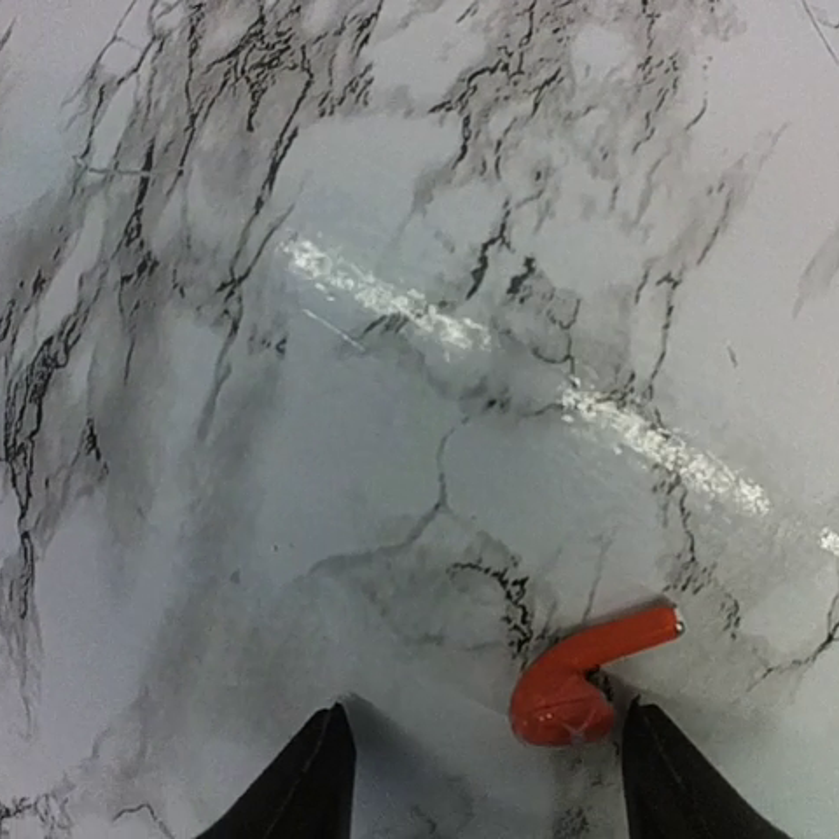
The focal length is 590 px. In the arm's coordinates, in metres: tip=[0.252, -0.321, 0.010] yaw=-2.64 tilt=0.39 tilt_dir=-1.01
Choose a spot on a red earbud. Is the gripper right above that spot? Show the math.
Red earbud: pixel (558, 708)
Going straight down, the gripper lands at: (487, 730)
Gap right in the image ≈ 0.012 m
Gap up in the image ≈ 0.007 m
Image right, in the arm's axes = (cos(yaw), sin(yaw)) = (cos(-2.64), sin(-2.64)) = (-0.877, -0.481)
Image up, in the arm's axes = (-sin(yaw), cos(yaw)) = (0.481, -0.877)
Move = gap right × image right + gap up × image up = 0.012 × (-0.877, -0.481) + 0.007 × (0.481, -0.877) = (-0.007, -0.012) m
New position = tip + move = (0.252, -0.321) + (-0.007, -0.012) = (0.245, -0.333) m
Distance to move = √((-0.007)² + (-0.012)²) = 0.014 m
Lined up (within 0.02 m)? 0.014 < 0.02, so yes
